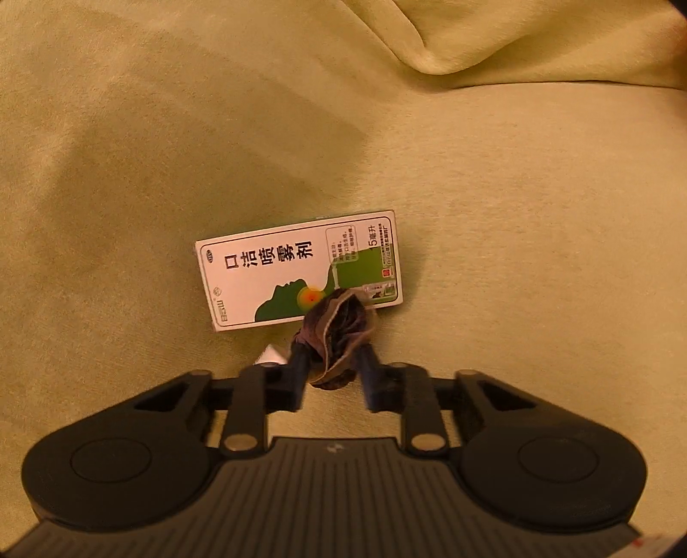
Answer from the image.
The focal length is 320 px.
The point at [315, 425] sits 18cm from the camera.
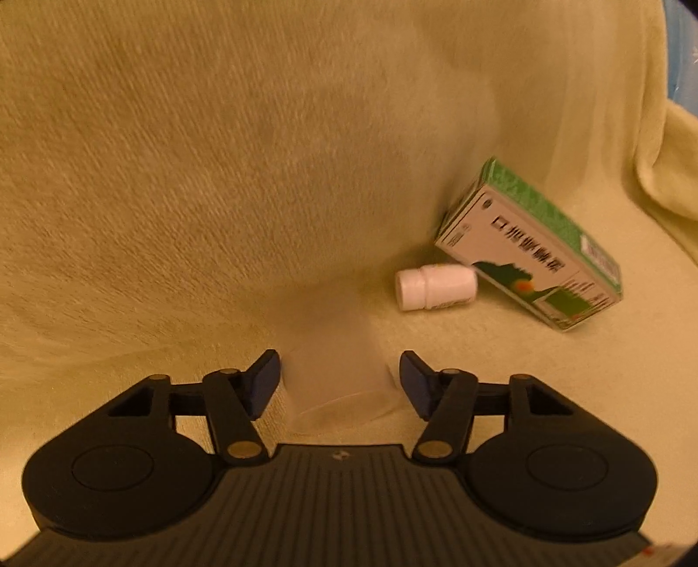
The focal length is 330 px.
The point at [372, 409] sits 15cm from the camera.
